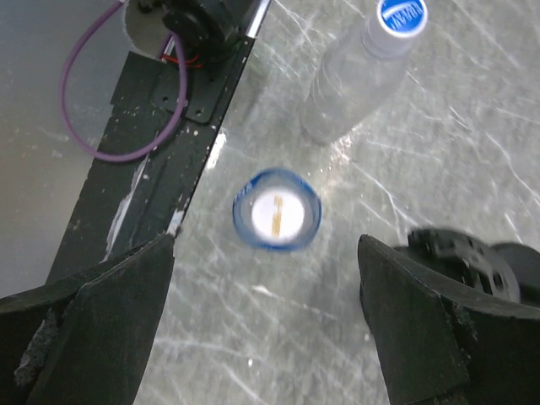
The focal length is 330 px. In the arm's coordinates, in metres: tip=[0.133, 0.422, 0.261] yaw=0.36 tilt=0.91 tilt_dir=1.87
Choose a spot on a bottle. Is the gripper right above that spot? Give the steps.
Bottle: at (363, 69)
Going straight down, the gripper lands at: (262, 236)
Error right in the picture ≈ 0.068 m
Error up in the picture ≈ 0.110 m
Picture right, in the arm's axes = (cos(yaw), sin(yaw)) = (cos(0.36), sin(0.36)) = (0.936, 0.352)
Picture up, in the arm's axes = (-sin(yaw), cos(yaw)) = (-0.352, 0.936)
Move = error right × picture right + error up × picture up = 0.068 × (0.936, 0.352) + 0.110 × (-0.352, 0.936) = (0.025, 0.127) m
Goal = tip + move = (0.133, 0.422) + (0.025, 0.127) = (0.158, 0.549) m
Length of the move = √(0.025² + 0.127²) = 0.129 m
Lined up (within 0.02 m)? 0.129 ≥ 0.02, so no
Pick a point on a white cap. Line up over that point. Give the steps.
White cap: at (398, 21)
Going straight down, the gripper lands at: (262, 236)
Error right in the picture ≈ 0.075 m
Error up in the picture ≈ 0.120 m
Picture right, in the arm's axes = (cos(yaw), sin(yaw)) = (cos(0.36), sin(0.36)) = (0.936, 0.352)
Picture up, in the arm's axes = (-sin(yaw), cos(yaw)) = (-0.352, 0.936)
Move = error right × picture right + error up × picture up = 0.075 × (0.936, 0.352) + 0.120 × (-0.352, 0.936) = (0.028, 0.139) m
Goal = tip + move = (0.133, 0.422) + (0.028, 0.139) = (0.161, 0.561) m
Length of the move = √(0.028² + 0.139²) = 0.142 m
Lined up before moving (within 0.02 m)? 0.142 ≥ 0.02, so no
